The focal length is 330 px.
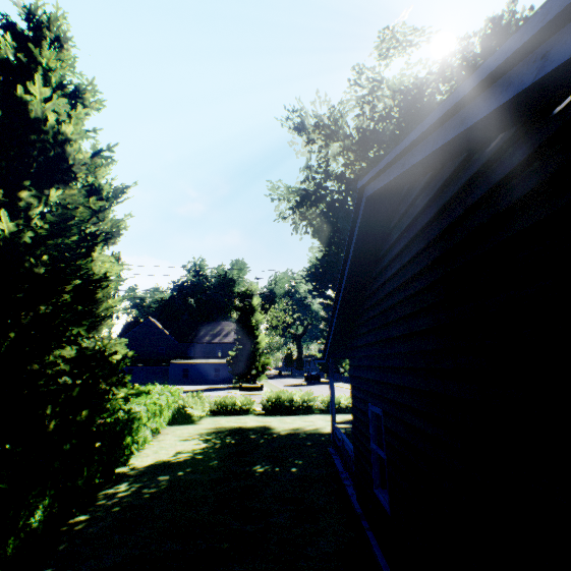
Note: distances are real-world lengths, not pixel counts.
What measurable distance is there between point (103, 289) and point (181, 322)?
53.1 m

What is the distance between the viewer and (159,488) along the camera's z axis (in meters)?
9.15

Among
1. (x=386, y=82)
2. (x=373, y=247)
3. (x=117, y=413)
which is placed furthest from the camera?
(x=386, y=82)

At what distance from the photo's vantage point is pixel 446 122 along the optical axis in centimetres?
219

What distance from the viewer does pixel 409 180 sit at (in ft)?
13.3

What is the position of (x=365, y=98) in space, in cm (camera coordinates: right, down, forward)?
(532, -1245, 2187)

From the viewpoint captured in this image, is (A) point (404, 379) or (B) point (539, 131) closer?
(B) point (539, 131)

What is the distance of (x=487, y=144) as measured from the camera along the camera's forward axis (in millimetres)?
2634

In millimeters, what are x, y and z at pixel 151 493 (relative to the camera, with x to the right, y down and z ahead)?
(-3680, 5682, 8775)

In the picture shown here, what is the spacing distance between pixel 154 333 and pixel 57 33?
53.0 metres

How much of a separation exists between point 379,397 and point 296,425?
13.8 metres

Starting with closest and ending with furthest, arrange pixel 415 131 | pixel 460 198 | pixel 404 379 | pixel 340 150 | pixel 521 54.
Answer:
1. pixel 521 54
2. pixel 415 131
3. pixel 460 198
4. pixel 404 379
5. pixel 340 150

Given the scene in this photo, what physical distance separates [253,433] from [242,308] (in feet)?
116

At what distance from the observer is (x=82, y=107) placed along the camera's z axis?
9.05 meters

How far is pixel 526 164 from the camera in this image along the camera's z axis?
2.21 m

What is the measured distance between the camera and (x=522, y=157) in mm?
2248

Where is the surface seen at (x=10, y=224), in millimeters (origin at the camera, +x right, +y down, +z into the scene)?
(-5807, -1282, 6607)

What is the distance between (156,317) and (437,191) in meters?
78.1

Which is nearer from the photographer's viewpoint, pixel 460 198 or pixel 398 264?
pixel 460 198

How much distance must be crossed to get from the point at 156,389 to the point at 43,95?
18.8 meters

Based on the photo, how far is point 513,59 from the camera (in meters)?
1.48

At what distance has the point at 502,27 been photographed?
682 inches

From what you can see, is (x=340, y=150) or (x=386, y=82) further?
(x=340, y=150)
